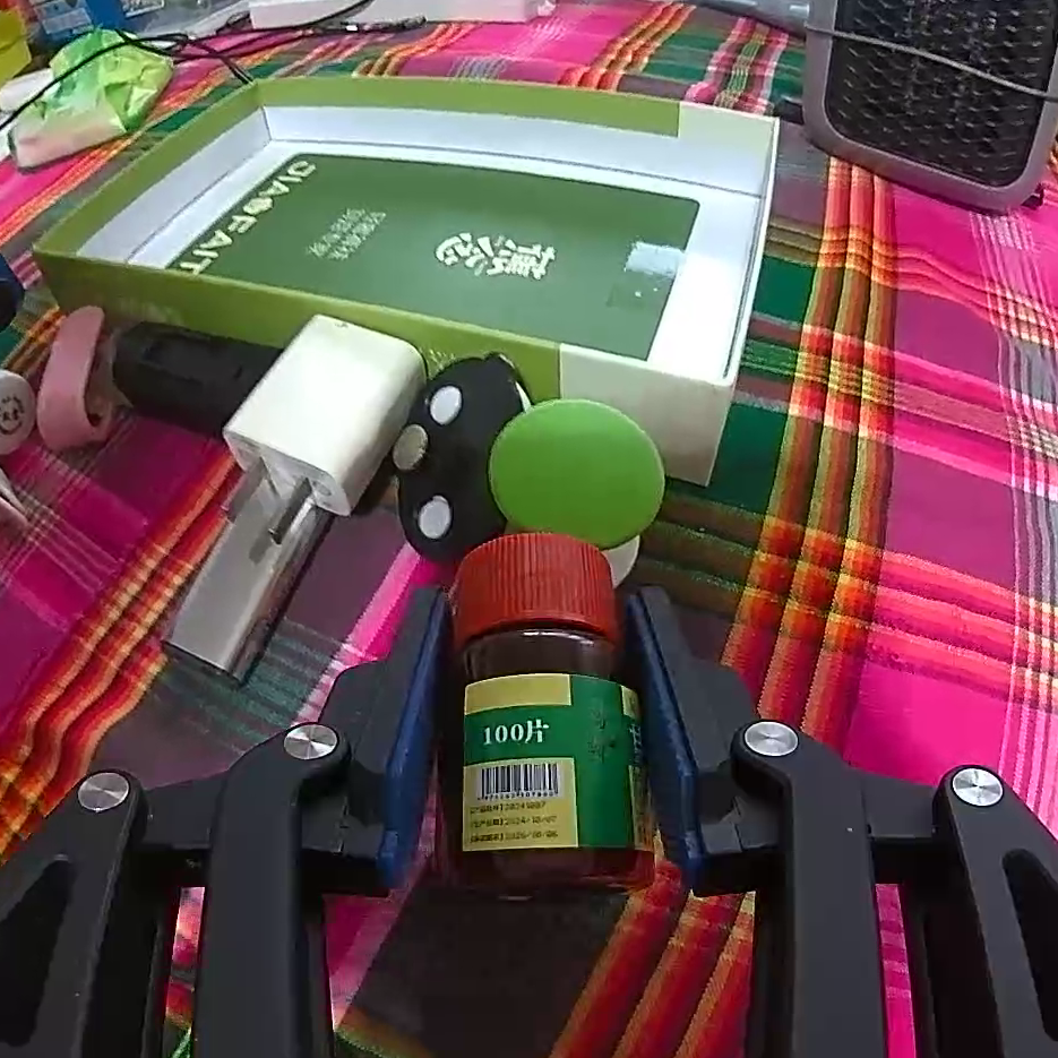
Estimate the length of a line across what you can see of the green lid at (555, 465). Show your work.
Real size ≈ 3.3 cm
Endpoints: (492, 451), (664, 489)
Size in the image = √((664 − 492)² + (489 − 451)²) = 176 px
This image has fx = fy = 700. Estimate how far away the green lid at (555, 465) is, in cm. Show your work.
Distance = focal length × real size / size in the image = 700 × 3.3 / 176 = 13.1 cm
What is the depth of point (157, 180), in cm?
25.0
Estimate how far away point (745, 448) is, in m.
0.172
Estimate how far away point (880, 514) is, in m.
0.157
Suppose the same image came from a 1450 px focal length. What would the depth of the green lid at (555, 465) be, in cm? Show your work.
Distance = focal length × real size / size in the image = 1450 × 3.3 / 176 = 27.2 cm
